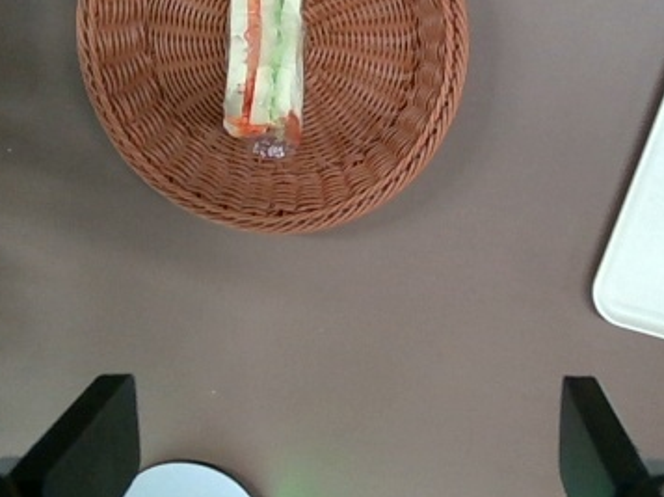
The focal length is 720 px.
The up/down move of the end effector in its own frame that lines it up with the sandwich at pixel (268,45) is 0.071 m up.
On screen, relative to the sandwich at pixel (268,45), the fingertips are lower.
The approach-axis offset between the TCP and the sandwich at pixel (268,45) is 0.350 m.
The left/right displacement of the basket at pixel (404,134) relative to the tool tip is 0.011 m right.
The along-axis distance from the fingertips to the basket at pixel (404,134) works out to 0.411 m.
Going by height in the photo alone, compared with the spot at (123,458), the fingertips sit higher.
